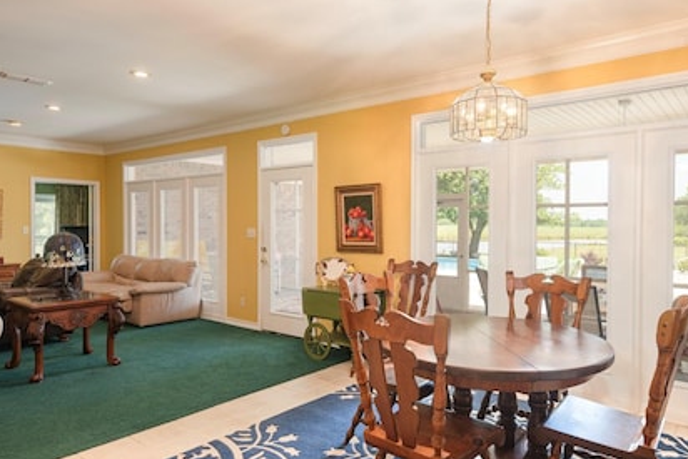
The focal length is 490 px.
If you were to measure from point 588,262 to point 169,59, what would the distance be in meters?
3.54

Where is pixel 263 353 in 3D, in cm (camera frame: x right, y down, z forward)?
(-78, 121, 490)

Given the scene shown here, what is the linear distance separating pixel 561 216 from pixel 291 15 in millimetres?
2327

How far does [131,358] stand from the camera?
4.76 meters

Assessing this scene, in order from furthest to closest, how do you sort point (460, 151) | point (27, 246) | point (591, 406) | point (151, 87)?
point (27, 246) > point (151, 87) > point (460, 151) > point (591, 406)

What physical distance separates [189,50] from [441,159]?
2160 millimetres

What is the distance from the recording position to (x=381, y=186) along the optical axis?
4619 mm

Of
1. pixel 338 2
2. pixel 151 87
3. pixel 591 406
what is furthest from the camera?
pixel 151 87

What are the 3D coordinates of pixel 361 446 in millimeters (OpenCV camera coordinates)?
(109, 1236, 2804)

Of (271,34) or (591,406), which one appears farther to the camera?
(271,34)

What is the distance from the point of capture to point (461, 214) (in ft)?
13.4

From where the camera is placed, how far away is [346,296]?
2254 mm

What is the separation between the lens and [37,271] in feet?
17.9

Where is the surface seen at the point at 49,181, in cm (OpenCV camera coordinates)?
(-448, -75, 785)

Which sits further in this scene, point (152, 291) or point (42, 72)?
point (152, 291)

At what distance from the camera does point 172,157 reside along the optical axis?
7.10 m

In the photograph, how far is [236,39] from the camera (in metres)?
3.49

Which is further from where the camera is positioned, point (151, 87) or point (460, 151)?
point (151, 87)

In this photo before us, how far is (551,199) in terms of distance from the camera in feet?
11.7

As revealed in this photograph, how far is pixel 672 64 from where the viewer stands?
9.94 ft

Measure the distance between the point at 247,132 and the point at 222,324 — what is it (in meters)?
2.42

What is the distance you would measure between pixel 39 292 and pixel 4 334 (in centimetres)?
65

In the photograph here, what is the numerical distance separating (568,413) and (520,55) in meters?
2.61
